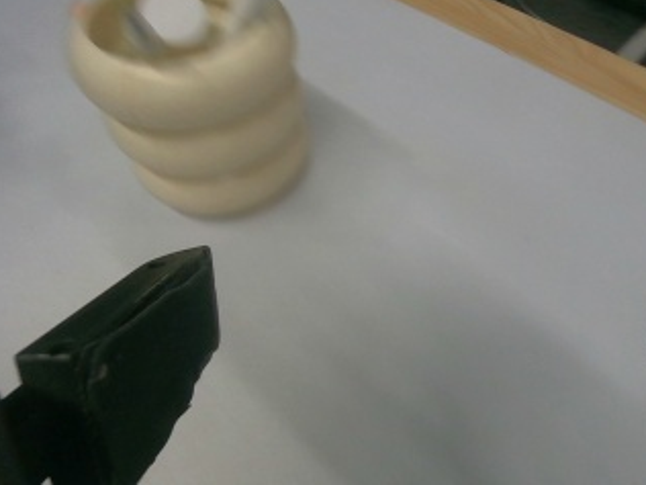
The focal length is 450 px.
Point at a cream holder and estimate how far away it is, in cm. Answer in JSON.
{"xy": [197, 101], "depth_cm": 18.6}
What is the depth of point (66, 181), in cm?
26.8
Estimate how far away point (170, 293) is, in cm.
7.1
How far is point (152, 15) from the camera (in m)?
0.18
